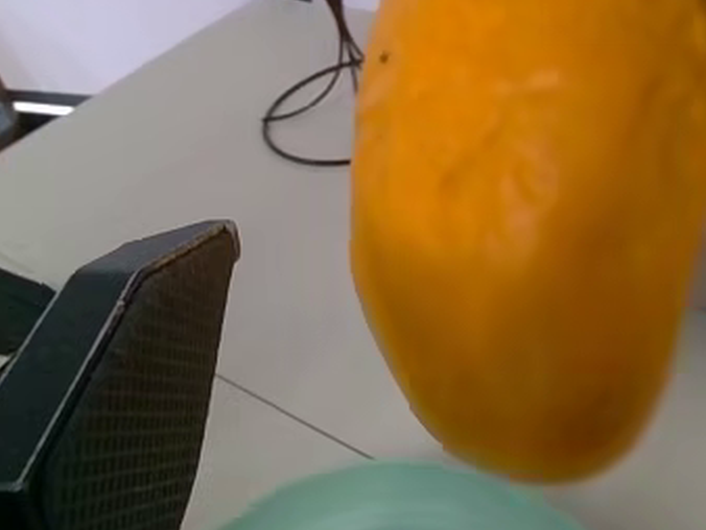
camera range to the fruit near (535, 167) ... 8.8 centimeters
camera range to the spot at pixel (201, 266) ... 9.2 centimeters
camera range to the spot at pixel (314, 495) ... 34.5 centimeters
camera range to the spot at pixel (88, 353) ... 6.9 centimeters
